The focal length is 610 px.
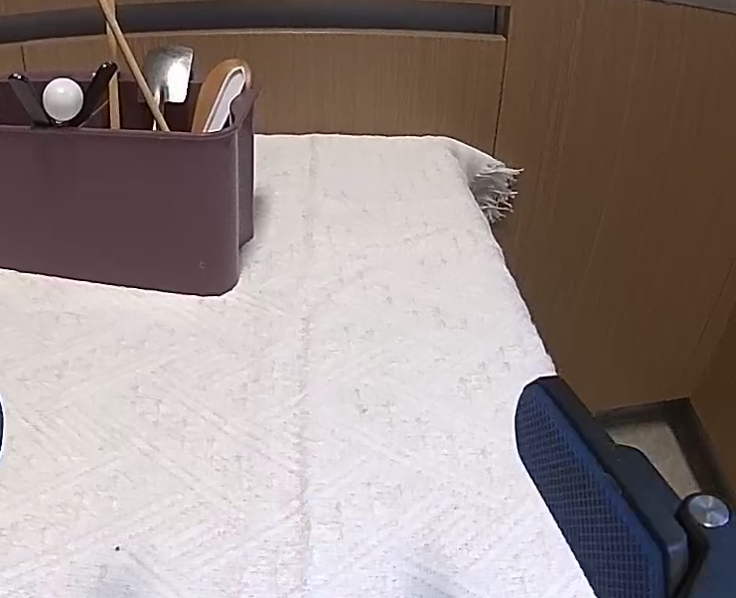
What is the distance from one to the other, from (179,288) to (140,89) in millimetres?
125

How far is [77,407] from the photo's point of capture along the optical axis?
10.74 inches

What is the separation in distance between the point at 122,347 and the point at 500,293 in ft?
0.73

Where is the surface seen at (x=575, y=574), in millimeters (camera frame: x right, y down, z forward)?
(90, 117, 228)

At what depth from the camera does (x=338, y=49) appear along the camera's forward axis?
0.49 meters

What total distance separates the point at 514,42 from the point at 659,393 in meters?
0.59

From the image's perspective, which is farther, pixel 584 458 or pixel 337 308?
pixel 337 308

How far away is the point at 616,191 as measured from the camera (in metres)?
0.61

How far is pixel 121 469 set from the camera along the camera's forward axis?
0.25 metres

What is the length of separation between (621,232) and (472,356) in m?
0.41

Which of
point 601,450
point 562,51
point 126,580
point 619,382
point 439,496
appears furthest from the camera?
point 619,382

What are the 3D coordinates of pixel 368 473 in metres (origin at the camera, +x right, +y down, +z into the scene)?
(0.002, 0.078, 0.265)

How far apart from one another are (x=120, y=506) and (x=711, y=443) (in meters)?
0.87

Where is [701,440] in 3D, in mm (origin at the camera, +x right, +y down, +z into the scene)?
(528, 237, 843)

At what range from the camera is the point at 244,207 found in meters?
0.36

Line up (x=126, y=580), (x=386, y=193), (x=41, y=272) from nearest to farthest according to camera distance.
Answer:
(x=126, y=580) → (x=41, y=272) → (x=386, y=193)

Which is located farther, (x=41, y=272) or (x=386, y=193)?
(x=386, y=193)

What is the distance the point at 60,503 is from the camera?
231 millimetres

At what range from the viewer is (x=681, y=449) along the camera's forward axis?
878 mm

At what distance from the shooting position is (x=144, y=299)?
342mm

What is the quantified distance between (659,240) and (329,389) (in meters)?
0.52

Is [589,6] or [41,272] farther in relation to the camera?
[589,6]

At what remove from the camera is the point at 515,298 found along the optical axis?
369 millimetres
